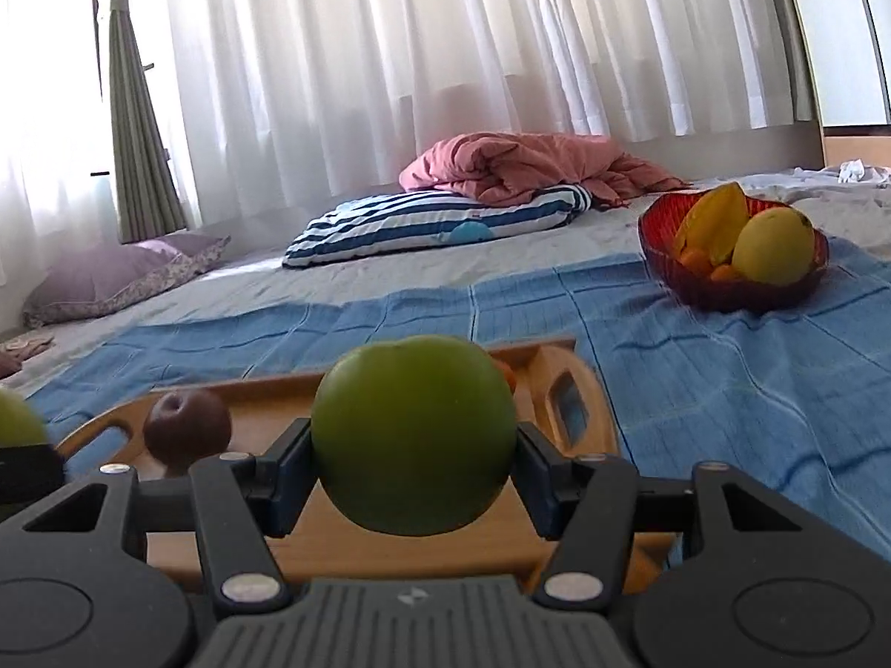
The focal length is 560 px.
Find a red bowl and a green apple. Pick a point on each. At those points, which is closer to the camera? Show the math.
Red bowl: pixel (662, 219), depth ≈ 58.9 cm
Green apple: pixel (411, 420), depth ≈ 11.4 cm
Depths: 11.4 < 58.9
Answer: green apple
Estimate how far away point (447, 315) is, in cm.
62.4
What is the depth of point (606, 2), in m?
1.542
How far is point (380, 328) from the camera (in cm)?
61.5
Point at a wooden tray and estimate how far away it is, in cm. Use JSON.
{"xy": [324, 544], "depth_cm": 25.2}
